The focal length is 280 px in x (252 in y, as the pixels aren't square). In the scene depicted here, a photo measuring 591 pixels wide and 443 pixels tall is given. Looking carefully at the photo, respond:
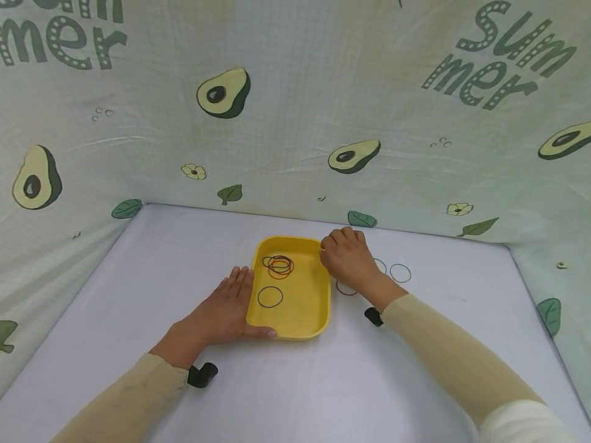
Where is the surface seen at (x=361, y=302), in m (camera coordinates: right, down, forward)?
(0.146, 0.198, 0.616)

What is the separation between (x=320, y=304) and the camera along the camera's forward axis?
0.596 m

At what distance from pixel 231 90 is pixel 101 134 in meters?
0.258

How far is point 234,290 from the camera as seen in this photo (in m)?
0.532

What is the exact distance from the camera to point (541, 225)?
0.636m

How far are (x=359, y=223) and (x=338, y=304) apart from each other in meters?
0.256

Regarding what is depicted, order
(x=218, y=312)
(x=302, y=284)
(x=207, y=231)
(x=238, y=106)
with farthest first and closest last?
(x=207, y=231) > (x=302, y=284) > (x=238, y=106) > (x=218, y=312)

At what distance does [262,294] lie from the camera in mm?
608

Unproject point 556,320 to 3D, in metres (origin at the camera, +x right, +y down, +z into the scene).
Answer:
(0.530, 0.223, 0.558)

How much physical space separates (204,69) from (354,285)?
46.4cm

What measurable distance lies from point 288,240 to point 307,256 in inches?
2.49

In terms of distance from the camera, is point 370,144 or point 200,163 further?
point 200,163

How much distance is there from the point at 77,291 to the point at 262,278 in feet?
1.211

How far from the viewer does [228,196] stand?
0.716 metres

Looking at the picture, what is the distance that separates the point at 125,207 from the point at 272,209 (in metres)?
0.356

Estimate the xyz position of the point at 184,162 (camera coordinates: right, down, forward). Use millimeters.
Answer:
(-246, -146, 633)

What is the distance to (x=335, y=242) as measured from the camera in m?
0.540

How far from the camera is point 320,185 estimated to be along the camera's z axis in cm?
64.8

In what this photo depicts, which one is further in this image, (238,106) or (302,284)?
(302,284)

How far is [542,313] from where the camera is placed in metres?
0.590

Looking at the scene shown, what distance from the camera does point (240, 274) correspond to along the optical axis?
1.867 ft

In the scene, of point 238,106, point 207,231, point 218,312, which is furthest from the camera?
point 207,231

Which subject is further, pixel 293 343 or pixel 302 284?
pixel 302 284
